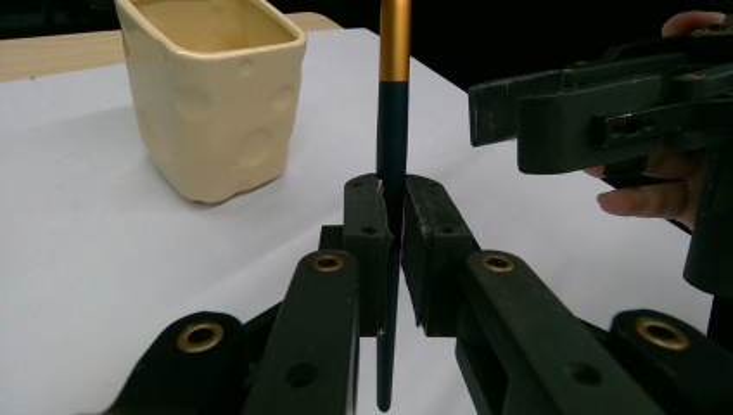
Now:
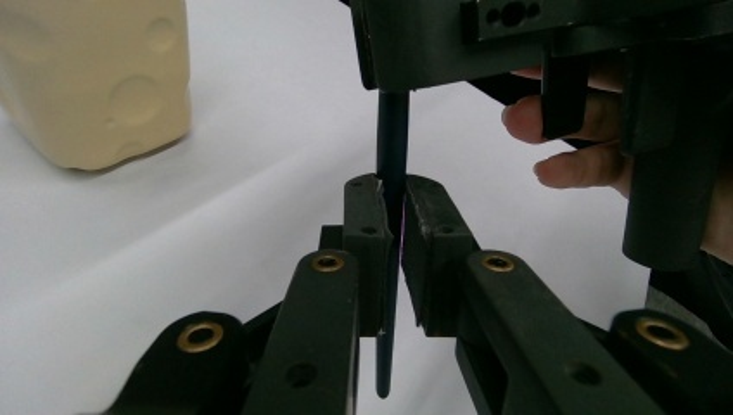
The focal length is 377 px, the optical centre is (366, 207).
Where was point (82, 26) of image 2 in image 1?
[234, 95]
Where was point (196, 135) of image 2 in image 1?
[288, 174]
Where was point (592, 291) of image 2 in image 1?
hidden
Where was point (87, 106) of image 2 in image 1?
[222, 153]
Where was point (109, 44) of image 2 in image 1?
[248, 106]
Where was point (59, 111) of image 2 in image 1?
[202, 157]
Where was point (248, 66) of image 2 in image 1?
[326, 112]
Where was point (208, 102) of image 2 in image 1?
[295, 145]
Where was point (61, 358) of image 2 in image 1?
hidden
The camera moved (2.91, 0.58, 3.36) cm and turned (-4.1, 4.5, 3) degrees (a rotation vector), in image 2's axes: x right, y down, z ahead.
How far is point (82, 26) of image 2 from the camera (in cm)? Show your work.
In image 1: (234, 95)
Lens distortion: small
Corrected for the turn = (234, 95) rotated by (4.1, -4.5, -3) degrees = (189, 69)
Disparity in x = 189 - 82 = 107 px
Pixels from centre = 189 - 366 = -177 px
Depth = (focal length × move right - pixels from centre × move ahead) / disparity = (377 × 2.91 - (-177) × 3.36) / 107 = (1097.07 - (-594.72)) / 107 = 1691.79 / 107 = 15.8 cm
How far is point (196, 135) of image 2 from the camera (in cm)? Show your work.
In image 1: (288, 174)
Lens distortion: small
Corrected for the turn = (288, 174) rotated by (4.1, -4.5, -3) degrees = (253, 151)
Disparity in x = 253 - 196 = 57 px
Pixels from centre = 253 - 366 = -113 px
Depth = (focal length × move right - pixels from centre × move ahead) / disparity = (377 × 2.91 - (-113) × 3.36) / 57 = (1097.07 - (-379.68)) / 57 = 1476.75 / 57 = 25.9 cm
